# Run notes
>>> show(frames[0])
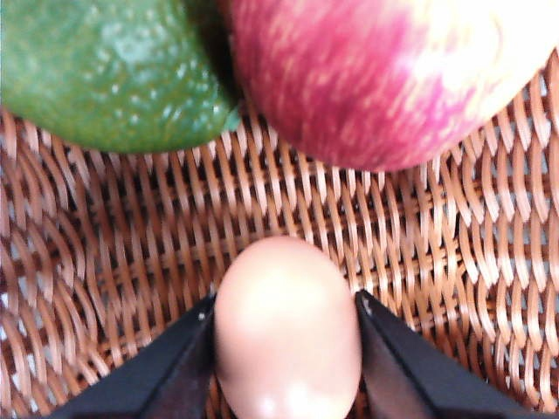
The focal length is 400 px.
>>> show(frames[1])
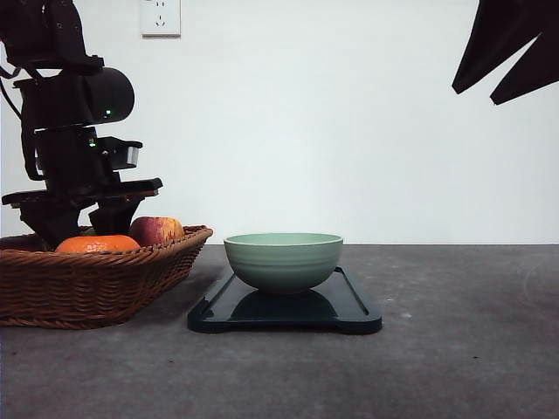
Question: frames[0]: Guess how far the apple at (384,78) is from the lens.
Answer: 6.9 centimeters

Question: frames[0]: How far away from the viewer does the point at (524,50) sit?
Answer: 7.3 centimeters

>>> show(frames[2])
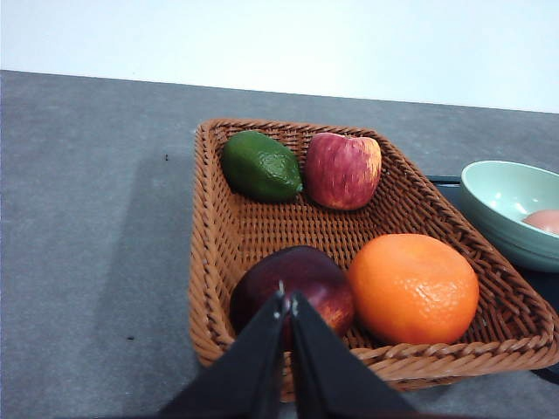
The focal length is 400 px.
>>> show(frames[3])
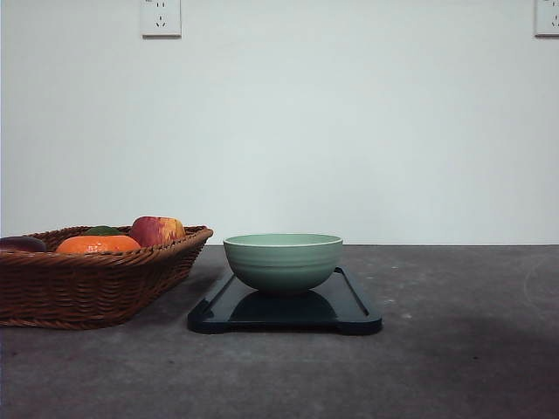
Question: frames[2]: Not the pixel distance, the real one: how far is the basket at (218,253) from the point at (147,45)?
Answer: 52.2 centimeters

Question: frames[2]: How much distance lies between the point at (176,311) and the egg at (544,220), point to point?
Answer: 32.9 centimeters

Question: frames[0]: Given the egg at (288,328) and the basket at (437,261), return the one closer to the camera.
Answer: the egg

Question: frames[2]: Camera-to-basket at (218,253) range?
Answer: 23.7 centimeters

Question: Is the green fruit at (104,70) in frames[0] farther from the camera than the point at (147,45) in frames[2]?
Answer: no

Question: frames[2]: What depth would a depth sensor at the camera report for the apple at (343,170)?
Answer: 33.9 centimeters

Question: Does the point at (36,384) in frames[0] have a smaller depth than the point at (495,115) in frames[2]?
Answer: yes

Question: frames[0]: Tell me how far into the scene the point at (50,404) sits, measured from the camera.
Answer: 11.6 centimeters

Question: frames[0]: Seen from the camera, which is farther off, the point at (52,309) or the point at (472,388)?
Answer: the point at (52,309)

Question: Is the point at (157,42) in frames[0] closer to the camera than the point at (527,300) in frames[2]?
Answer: yes

